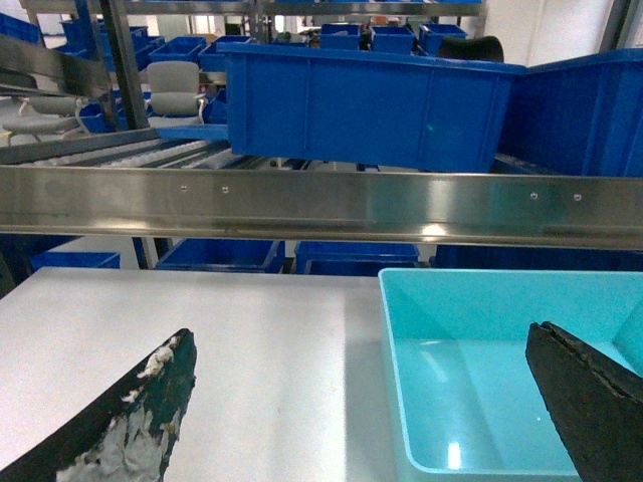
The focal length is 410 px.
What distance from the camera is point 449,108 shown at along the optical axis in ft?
2.038

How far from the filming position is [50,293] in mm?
588

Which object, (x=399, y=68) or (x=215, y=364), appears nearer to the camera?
(x=215, y=364)

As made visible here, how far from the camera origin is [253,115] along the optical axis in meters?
0.648

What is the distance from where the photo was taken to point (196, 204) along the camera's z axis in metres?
0.550

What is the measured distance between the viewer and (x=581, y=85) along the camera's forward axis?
542 millimetres

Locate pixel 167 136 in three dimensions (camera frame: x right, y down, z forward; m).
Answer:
(-0.487, -0.342, 1.211)

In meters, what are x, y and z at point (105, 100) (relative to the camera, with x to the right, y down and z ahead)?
(-0.666, -0.444, 1.199)

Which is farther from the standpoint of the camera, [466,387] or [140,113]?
[140,113]

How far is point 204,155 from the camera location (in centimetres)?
101.0

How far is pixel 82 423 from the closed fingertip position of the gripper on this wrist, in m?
0.060

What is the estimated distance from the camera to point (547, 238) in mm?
549

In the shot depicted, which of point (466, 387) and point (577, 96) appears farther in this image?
point (577, 96)

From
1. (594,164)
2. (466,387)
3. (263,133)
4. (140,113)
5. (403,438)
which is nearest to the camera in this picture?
(403,438)

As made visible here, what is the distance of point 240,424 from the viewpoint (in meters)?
0.401

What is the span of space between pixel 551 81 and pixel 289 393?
59.6 centimetres

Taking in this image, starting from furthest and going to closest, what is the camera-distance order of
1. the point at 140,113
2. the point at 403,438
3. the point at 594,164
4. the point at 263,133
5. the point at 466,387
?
the point at 140,113, the point at 263,133, the point at 594,164, the point at 466,387, the point at 403,438

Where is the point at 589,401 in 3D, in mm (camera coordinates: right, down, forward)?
(52, 31, 81)

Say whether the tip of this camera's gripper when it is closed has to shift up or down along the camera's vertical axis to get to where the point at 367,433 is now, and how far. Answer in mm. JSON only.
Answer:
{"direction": "down", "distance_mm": 155}

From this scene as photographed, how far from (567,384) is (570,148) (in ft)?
1.962

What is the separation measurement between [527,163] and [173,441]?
28.55 inches

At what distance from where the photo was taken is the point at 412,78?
0.604m

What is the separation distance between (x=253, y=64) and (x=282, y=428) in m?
0.513

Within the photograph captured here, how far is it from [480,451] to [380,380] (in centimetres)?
12.0

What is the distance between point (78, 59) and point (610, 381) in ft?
4.397

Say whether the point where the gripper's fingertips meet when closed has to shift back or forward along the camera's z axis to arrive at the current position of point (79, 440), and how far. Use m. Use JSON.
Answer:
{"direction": "back", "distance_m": 0.036}

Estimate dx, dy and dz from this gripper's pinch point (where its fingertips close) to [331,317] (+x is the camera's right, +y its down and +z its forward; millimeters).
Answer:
(-7, 70, 447)
